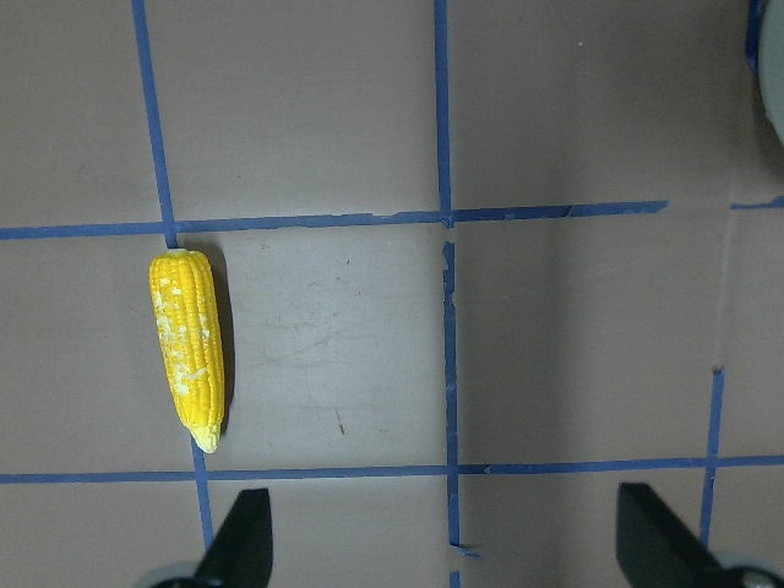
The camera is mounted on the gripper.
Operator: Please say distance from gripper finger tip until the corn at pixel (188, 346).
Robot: Around 34.9 centimeters.
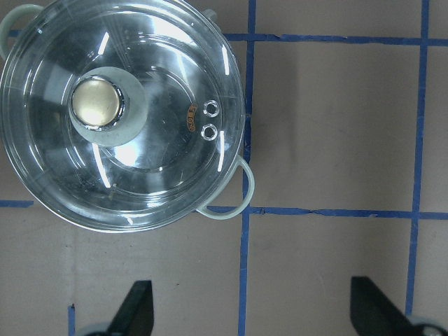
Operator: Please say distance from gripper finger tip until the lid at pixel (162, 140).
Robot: Around 28.8 centimeters.
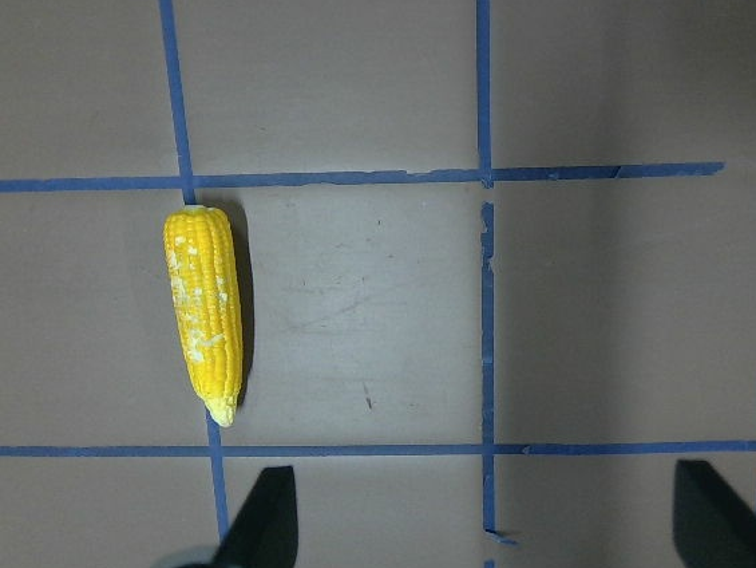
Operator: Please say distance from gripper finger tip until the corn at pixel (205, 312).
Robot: Around 35.4 centimeters.
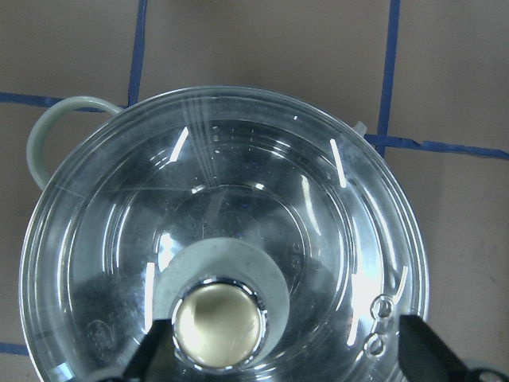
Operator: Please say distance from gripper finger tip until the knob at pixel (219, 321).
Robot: Around 2.8 centimeters.
